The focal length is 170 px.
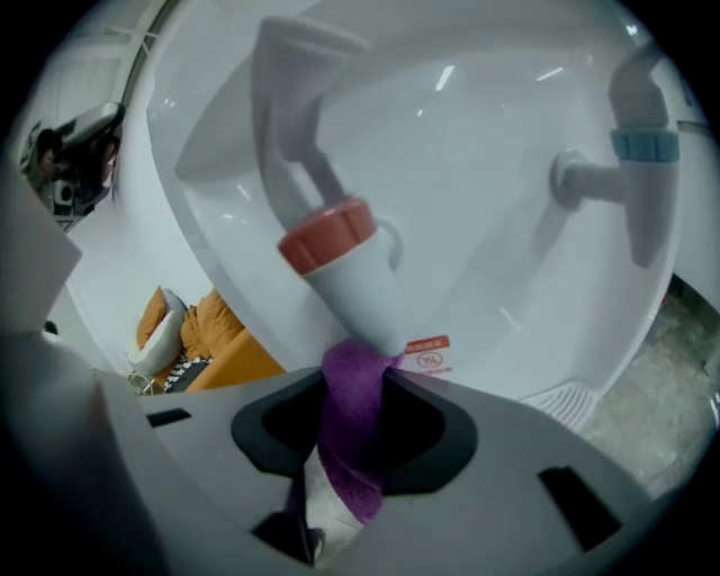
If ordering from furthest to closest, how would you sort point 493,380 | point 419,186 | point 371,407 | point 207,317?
point 207,317 → point 493,380 → point 371,407 → point 419,186

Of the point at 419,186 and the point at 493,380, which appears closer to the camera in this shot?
the point at 419,186

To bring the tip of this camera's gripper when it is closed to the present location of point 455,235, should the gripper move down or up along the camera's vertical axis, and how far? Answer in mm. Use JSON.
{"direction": "up", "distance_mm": 77}

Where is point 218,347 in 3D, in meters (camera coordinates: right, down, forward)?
(-0.480, 0.206, 0.459)

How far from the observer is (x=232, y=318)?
1.516ft

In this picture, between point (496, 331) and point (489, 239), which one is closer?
point (489, 239)

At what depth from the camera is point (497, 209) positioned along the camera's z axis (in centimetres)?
6.1

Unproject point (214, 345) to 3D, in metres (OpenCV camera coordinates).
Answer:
(-0.503, 0.206, 0.460)

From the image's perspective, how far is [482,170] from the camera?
55mm

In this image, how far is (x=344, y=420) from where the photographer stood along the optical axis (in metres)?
0.09

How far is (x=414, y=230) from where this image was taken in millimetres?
75

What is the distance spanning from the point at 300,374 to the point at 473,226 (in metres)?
0.12

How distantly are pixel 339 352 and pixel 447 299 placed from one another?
7.0 cm

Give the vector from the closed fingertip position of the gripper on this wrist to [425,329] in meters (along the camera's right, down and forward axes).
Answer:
(0.048, -0.026, -0.005)

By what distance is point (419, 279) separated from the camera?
0.284ft

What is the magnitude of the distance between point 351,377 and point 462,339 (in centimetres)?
7.5

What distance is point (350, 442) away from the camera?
3.17 inches

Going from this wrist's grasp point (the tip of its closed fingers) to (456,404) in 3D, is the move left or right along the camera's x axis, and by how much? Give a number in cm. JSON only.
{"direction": "right", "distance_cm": 4.5}

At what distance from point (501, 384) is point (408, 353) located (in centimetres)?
9.9

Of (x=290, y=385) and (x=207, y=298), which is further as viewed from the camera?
(x=207, y=298)

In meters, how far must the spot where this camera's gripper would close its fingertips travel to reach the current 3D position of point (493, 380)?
0.12

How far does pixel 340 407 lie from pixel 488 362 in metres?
0.11

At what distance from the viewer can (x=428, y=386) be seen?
0.07m

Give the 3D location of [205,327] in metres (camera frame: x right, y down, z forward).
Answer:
(-0.536, 0.144, 0.457)

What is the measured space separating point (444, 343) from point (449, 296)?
3.8 cm

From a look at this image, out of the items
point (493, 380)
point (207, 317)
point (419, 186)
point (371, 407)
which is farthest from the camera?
point (207, 317)

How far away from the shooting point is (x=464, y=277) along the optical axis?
80mm
